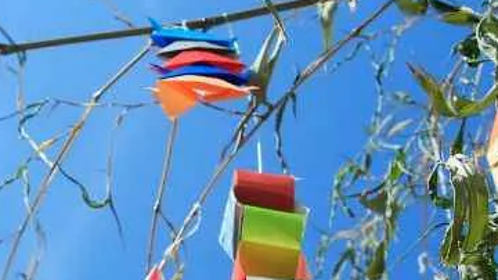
(1) Range to the multicolored paper stack located at <197, 70>? Answer in a sentence.
Solution: The camera is 4.8ft from the multicolored paper stack located at <197, 70>.
(2) Give the depth of point <248, 221> relative to the camera. Tell me briefly.
Solution: 4.7ft, roughly.
(3) What's the distance from my viewpoint to point <184, 50>? Tell me briefly.
Solution: Somewhere near 4.9ft.
